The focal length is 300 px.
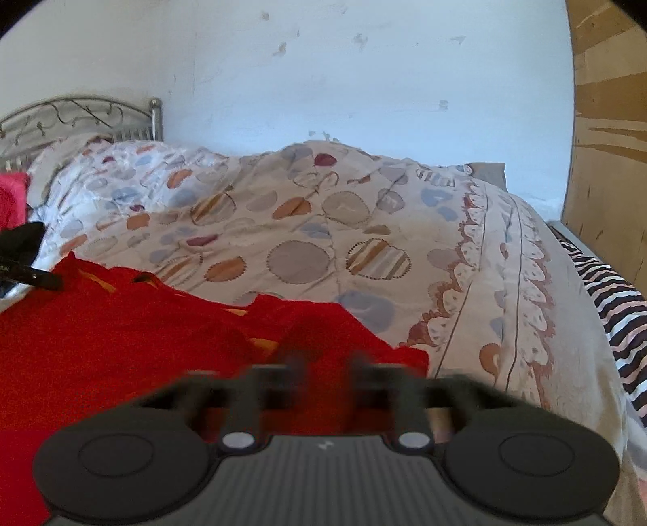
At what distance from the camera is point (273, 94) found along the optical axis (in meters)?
1.274

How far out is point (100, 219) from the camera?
47.3cm

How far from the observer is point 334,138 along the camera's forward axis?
4.216 feet

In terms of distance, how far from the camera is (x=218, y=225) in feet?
1.473

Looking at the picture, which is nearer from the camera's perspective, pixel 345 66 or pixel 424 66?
pixel 424 66

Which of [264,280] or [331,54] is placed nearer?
[264,280]

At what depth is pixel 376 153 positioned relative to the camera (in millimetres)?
1246

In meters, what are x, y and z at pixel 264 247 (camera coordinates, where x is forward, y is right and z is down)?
(0.360, -0.075, -0.041)

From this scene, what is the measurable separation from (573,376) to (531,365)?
52mm

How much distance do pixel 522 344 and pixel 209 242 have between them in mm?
382

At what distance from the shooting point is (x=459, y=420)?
0.203 ft

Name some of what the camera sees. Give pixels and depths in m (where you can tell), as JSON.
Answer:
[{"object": "wooden panel", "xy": [607, 162]}, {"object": "quilt", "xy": [364, 243], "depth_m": 0.377}, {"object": "pink cloth", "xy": [12, 194]}, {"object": "red garment", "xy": [121, 344]}, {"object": "striped cloth", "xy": [615, 308]}, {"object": "metal headboard", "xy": [81, 113]}]

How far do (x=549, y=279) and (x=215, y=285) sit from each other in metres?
0.392

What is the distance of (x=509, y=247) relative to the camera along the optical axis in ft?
1.148

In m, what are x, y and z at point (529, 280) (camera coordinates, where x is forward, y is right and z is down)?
(0.294, 0.238, -0.001)

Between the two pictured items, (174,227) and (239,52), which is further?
(239,52)

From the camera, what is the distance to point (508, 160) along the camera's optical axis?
3.388ft

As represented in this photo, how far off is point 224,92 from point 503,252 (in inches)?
64.24
